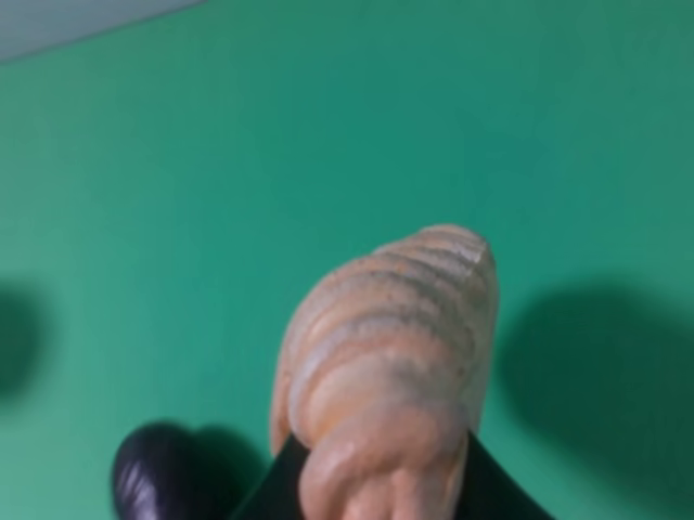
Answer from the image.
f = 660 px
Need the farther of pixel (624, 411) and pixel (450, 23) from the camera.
pixel (450, 23)
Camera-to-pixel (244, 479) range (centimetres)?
30.5
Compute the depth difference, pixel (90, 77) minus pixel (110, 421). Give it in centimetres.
8.0
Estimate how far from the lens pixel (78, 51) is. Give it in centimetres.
43.7
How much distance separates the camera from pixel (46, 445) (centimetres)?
35.9
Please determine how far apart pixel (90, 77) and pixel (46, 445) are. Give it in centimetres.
22.8
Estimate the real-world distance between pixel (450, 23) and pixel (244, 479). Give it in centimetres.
24.5
